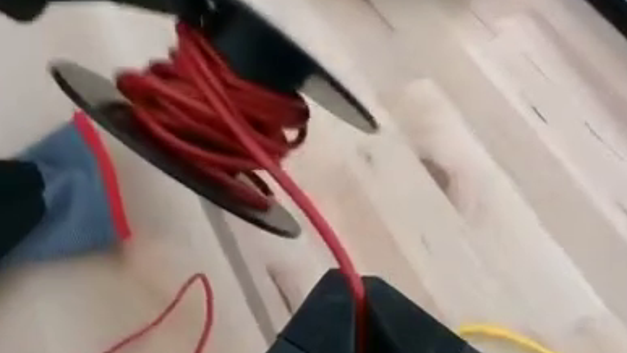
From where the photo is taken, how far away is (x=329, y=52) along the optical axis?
0.359 meters

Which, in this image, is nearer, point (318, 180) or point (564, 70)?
point (318, 180)

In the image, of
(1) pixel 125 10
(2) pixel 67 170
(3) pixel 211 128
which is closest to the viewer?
(3) pixel 211 128

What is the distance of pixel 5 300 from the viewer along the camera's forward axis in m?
0.237

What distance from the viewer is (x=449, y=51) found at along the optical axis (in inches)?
14.84

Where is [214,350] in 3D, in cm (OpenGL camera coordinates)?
(-4.6, -8.1, -23.8)

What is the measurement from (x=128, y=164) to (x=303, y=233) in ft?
0.340

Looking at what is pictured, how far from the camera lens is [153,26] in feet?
1.143

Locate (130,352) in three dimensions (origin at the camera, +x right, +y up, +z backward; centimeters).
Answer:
(-8.3, -8.0, -23.2)

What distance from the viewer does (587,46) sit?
0.404m

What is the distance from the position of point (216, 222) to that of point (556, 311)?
0.612 feet

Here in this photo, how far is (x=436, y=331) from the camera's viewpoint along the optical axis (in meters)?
0.078

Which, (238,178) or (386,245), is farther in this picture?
(386,245)

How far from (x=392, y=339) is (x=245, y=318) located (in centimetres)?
18.4

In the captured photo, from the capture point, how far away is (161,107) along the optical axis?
11.9cm

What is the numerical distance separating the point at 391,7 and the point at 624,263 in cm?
23.4

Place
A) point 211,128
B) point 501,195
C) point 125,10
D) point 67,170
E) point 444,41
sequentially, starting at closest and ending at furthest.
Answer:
1. point 211,128
2. point 67,170
3. point 501,195
4. point 125,10
5. point 444,41

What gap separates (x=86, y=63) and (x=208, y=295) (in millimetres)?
169

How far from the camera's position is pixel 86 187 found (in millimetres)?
251

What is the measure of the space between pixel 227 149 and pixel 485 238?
21.5cm

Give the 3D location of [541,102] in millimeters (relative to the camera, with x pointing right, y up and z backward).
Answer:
(156, 50, -362)

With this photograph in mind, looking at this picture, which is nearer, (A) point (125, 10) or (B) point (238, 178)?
(B) point (238, 178)

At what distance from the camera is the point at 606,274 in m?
0.292
